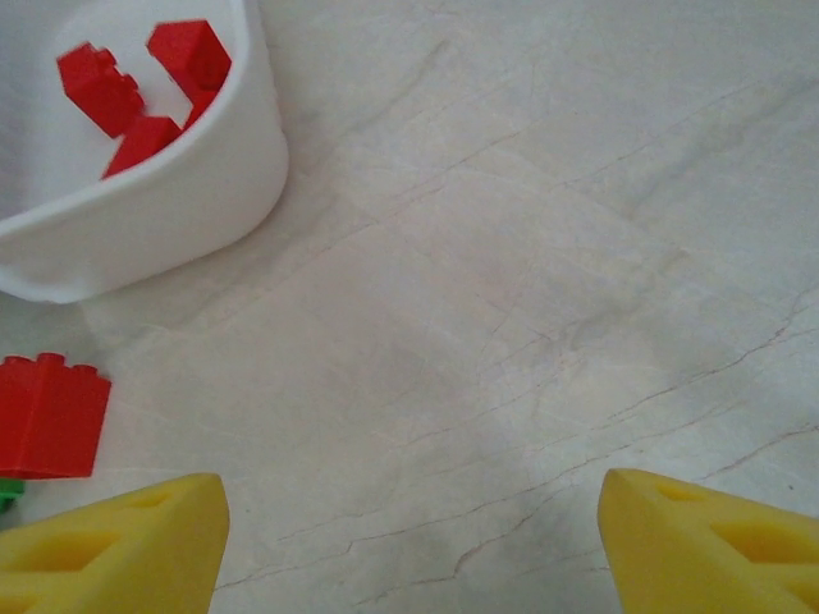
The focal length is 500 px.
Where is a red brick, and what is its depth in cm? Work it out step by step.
Position in the image: (51, 415)
Endpoints: (55, 353), (55, 477)
Apparent size = 477 - 353 = 124 px
True size ~ 4.5 cm
Depth = focal length * true size / apparent size = 500 * 4.5 / 124 = 18.1 cm
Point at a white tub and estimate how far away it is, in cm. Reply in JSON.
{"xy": [193, 192], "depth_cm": 17.7}
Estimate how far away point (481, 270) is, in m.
0.188
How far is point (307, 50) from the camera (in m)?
0.263
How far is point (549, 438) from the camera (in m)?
0.159
